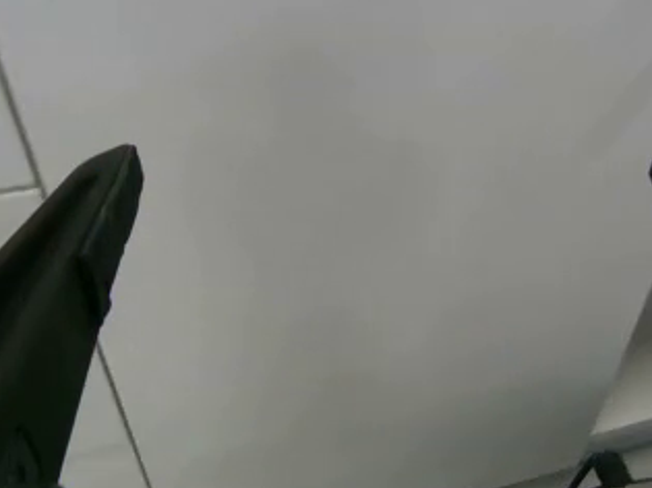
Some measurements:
### Point (530,307) is how far from the camera, in inches? Round it.
19in.

### From this vantage point, how far off is point (257,166), in inches? Round it.
14in.

### How far is point (214,447) from me, looking through this camera, in inches? Round it.
20in.

### is point (352,282) behind point (50,48) depth-wise
Yep.

### How far away from the viewer does point (276,54) sit, in inches? Round it.
12in.

### Depth to point (354,391), please. (in inches) Round it.
20in.

